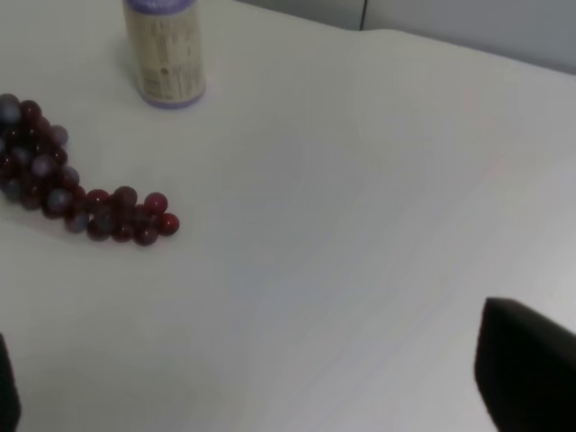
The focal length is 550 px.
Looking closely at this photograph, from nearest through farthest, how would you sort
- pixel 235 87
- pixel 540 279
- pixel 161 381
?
pixel 161 381 → pixel 540 279 → pixel 235 87

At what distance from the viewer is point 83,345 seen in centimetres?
36.3

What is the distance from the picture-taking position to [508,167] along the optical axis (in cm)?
48.4

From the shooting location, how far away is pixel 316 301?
0.398 meters

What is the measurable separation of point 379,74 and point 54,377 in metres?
0.393

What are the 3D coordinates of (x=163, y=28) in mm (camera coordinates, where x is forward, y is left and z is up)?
(444, 104, 159)

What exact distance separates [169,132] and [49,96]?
116 mm

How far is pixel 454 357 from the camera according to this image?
38.2 cm

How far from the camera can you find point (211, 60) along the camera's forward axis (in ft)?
1.787

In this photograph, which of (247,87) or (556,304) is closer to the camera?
(556,304)

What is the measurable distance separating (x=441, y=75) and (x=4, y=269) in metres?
0.425

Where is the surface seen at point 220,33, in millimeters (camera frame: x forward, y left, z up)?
(569, 75, 198)

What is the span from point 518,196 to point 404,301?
0.487 ft

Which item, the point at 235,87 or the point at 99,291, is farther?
the point at 235,87

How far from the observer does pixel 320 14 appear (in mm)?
650

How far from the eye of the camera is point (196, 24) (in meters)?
0.463

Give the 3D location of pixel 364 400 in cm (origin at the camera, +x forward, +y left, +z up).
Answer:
(36.0, -4.6, -11.2)

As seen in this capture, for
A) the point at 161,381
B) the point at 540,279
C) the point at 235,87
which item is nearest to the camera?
the point at 161,381

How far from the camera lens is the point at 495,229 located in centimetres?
44.5

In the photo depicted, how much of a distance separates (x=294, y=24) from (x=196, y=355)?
1.237 feet

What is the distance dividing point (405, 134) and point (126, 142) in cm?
24.5

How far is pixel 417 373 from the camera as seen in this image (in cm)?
37.3

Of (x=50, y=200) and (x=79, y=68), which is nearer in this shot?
(x=50, y=200)
